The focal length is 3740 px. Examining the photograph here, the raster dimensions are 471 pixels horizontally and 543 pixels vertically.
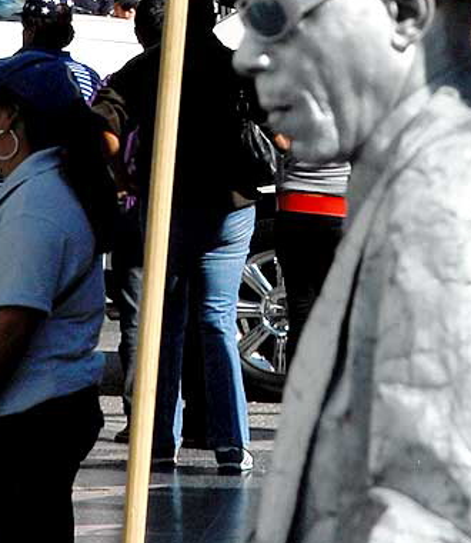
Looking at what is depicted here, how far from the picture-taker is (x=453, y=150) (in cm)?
363

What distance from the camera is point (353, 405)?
3730 millimetres

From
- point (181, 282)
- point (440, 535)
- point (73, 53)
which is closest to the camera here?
point (440, 535)

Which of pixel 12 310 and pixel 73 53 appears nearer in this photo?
pixel 12 310

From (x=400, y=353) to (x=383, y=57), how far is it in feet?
1.42

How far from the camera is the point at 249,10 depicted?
13.0 feet

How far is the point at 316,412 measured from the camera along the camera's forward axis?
3785 mm

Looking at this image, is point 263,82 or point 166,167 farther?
point 166,167

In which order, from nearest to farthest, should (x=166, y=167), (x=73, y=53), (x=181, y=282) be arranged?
1. (x=166, y=167)
2. (x=181, y=282)
3. (x=73, y=53)

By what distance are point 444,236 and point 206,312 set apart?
12.5 metres

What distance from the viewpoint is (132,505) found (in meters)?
8.12

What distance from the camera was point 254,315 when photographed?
750 inches

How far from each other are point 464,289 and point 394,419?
0.50 feet

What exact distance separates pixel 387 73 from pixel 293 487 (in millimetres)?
436

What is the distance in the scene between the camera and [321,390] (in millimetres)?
3778

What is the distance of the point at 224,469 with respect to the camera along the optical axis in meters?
16.0

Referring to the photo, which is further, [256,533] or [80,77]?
[80,77]

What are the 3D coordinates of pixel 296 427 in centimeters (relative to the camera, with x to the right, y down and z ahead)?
(6, 16, 381)

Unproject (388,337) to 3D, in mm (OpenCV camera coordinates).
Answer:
(146, 63, 3568)

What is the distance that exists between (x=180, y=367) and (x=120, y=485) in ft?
2.42

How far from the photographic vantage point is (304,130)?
12.8 feet

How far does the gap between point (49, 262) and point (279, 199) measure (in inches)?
277

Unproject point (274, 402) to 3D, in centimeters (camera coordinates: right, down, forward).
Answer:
(20, 67, 1934)
